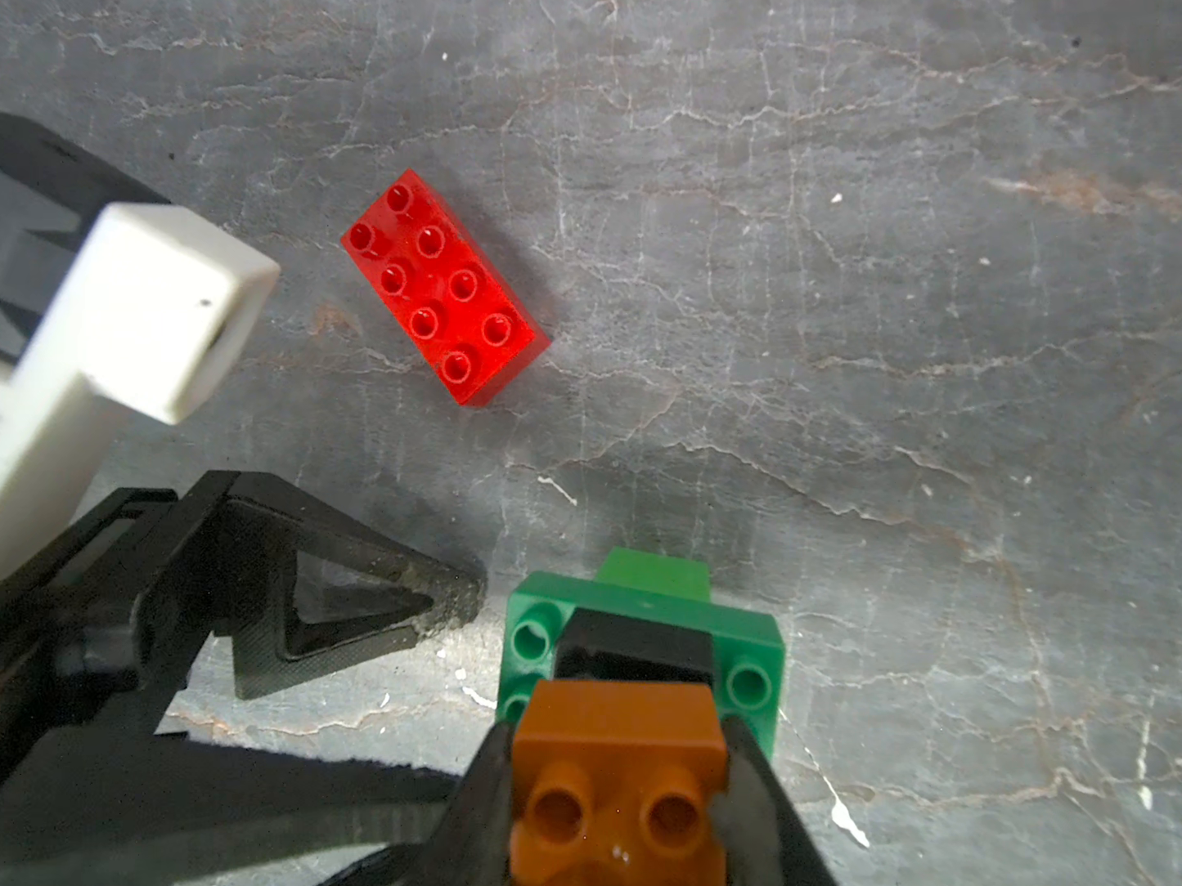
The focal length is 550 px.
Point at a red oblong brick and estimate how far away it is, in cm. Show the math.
Location: (447, 286)
Edge pixels: (398, 324), (485, 258)
Span in pixels = √((485 − 398)² + (324 − 258)²) = 109 px
Real span ≈ 3.3 cm
Distance = focal length × real span ÷ span in pixels = 550 × 3.3 ÷ 109 = 16.7 cm
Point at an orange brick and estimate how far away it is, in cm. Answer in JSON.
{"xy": [617, 802], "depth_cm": 7.9}
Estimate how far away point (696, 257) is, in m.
0.177
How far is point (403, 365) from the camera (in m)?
0.192
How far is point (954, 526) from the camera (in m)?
0.168
